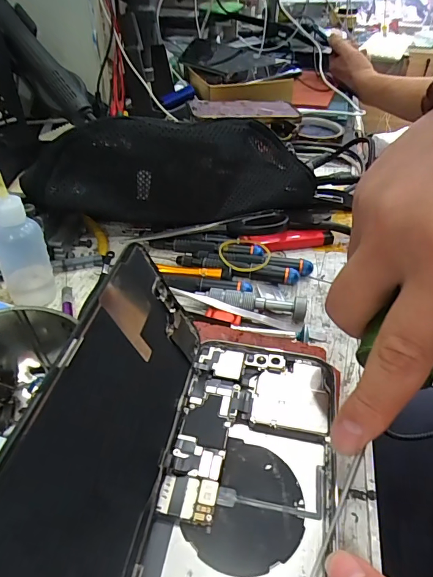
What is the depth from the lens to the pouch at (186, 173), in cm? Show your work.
Edges: (20, 177), (315, 177)
Actual size parallel to the image plane ≈ 27.3 cm
Size in the image = 315 − 20 = 295 px
Focal length ≈ 410 px
Distance = focal length × actual size ÷ size in the image = 410 × 27.3 ÷ 295 = 37.9 cm
